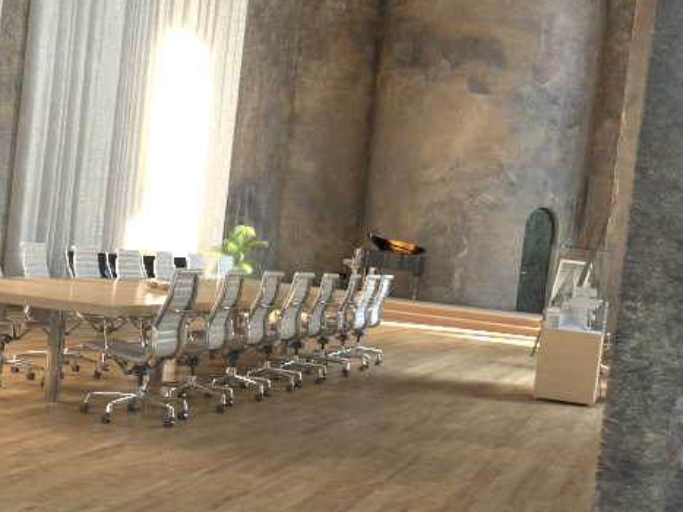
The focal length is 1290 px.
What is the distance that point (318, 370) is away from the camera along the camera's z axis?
1186cm

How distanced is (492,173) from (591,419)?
1608 centimetres

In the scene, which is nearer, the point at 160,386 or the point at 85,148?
the point at 160,386

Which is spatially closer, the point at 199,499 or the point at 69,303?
the point at 199,499

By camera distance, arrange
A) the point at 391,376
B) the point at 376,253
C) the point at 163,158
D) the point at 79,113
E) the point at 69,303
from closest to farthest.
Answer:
the point at 69,303 → the point at 391,376 → the point at 79,113 → the point at 163,158 → the point at 376,253

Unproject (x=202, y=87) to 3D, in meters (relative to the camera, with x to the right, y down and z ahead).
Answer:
(-2.35, -2.87, 22.60)

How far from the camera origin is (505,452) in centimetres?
872

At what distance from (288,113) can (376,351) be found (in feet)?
46.3

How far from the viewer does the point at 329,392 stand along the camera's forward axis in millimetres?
11233

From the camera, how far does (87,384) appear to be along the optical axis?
397 inches

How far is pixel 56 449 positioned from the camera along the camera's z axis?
7101 mm

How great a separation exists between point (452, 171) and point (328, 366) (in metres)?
14.1

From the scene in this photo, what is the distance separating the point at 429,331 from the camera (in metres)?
22.3

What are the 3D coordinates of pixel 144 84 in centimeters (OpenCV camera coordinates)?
(-299, -260, 2026)

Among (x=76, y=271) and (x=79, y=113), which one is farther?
(x=79, y=113)

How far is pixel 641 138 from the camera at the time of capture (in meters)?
5.67

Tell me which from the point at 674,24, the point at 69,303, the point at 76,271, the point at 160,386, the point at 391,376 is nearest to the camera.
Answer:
the point at 674,24

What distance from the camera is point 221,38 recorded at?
23365mm

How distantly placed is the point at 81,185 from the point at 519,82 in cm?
1167

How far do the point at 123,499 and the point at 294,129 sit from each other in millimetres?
22724

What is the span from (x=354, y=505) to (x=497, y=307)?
2101 cm

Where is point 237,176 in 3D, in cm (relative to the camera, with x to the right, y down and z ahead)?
(-199, -152, 2539)

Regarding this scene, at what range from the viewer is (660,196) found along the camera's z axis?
18.5 ft
